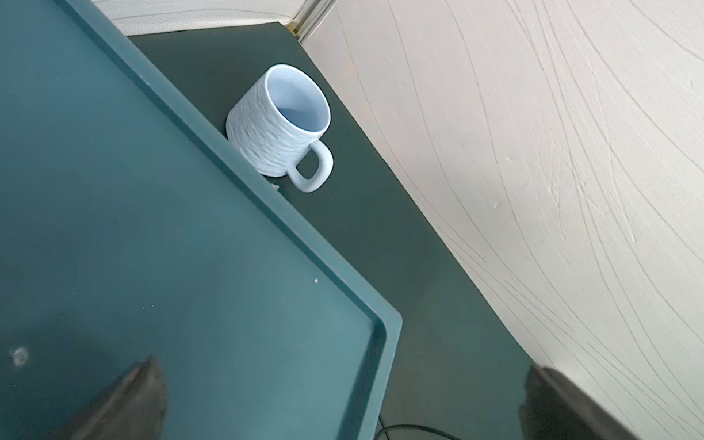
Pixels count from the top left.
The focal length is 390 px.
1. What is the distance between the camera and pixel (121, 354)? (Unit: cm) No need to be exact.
about 11 centimeters
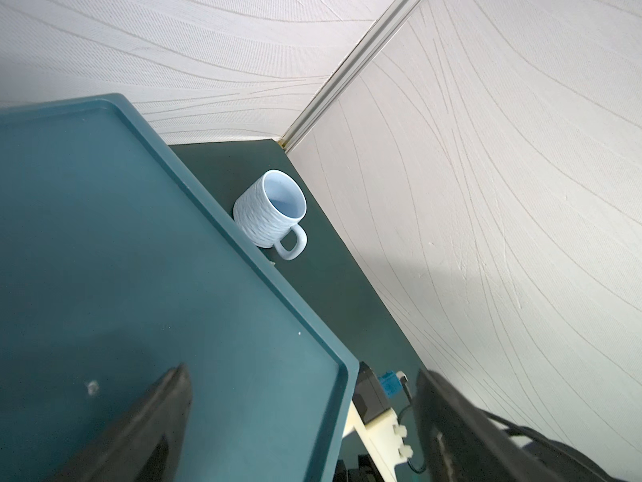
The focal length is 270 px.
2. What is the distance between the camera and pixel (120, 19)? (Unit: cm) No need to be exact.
about 25 centimeters
